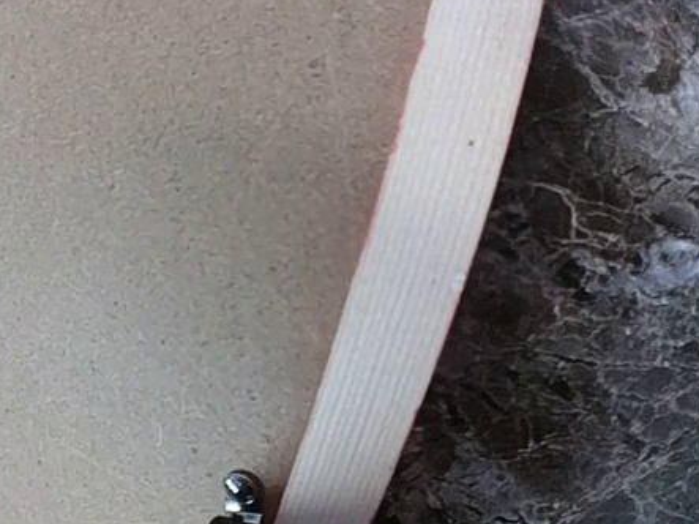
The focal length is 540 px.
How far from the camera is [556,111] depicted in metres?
0.088

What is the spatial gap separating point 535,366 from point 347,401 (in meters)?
0.035

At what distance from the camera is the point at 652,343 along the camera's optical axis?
8.9 centimetres

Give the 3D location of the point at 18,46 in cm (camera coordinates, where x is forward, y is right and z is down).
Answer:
(10.5, -7.8, -5.2)

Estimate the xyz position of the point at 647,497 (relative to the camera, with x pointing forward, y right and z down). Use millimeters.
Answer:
(91, 61, 47)

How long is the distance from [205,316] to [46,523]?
0.264ft

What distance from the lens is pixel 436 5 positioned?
0.081 m

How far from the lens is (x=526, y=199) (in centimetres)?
9.1

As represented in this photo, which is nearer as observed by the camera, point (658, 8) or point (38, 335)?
point (658, 8)

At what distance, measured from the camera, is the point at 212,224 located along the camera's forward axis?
0.330 ft

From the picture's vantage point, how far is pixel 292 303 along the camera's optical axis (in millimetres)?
99

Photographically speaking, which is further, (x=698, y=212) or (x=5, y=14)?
(x=5, y=14)

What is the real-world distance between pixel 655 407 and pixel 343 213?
7.0 centimetres

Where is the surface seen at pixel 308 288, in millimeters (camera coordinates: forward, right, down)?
(98, -7, 5)

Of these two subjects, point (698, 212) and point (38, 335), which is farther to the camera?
point (38, 335)

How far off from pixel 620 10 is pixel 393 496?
102mm

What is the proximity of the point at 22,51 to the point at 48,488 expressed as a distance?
11.0 cm

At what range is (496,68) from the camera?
7.9cm

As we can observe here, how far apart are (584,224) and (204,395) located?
80mm

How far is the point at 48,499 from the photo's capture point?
0.380 ft

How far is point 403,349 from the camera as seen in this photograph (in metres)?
0.086
